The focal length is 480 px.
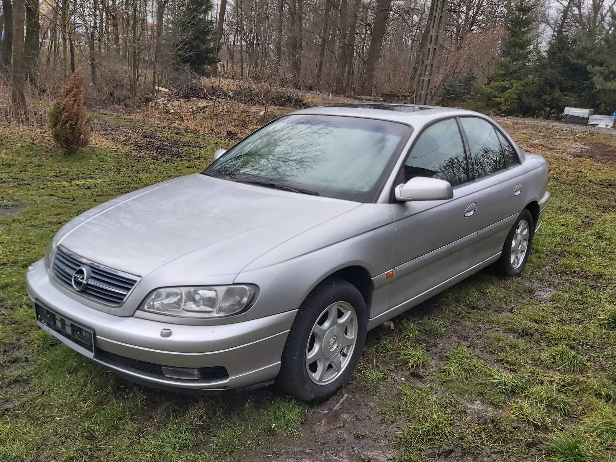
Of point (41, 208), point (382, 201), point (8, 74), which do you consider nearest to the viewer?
point (382, 201)

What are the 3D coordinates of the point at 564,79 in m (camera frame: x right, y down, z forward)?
(11.86, -7.03, 23.16)

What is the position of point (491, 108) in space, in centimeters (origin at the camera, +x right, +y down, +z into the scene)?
(898, -598, 2428)

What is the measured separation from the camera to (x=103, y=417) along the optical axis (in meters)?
2.43

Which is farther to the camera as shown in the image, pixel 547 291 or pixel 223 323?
pixel 547 291

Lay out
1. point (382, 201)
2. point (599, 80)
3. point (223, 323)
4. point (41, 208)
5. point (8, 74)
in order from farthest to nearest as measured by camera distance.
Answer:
1. point (599, 80)
2. point (8, 74)
3. point (41, 208)
4. point (382, 201)
5. point (223, 323)

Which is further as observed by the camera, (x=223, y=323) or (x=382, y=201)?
(x=382, y=201)

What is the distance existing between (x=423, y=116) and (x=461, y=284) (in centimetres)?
173

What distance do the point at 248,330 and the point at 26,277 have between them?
1.86 m

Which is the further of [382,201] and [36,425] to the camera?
[382,201]

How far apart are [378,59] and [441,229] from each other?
2456 cm

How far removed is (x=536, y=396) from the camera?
286cm

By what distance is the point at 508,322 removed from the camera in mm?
3836

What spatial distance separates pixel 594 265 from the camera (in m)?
5.17

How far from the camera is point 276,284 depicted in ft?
7.54

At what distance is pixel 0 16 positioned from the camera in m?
15.6

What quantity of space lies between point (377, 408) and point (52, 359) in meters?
1.97

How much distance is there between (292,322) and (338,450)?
2.22ft

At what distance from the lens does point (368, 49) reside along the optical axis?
2636 cm

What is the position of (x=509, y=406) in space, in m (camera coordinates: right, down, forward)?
(1.15, 1.00, 2.79)

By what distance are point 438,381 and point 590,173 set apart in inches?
381

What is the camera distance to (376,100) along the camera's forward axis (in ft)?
78.6

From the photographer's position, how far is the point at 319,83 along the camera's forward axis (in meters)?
26.8
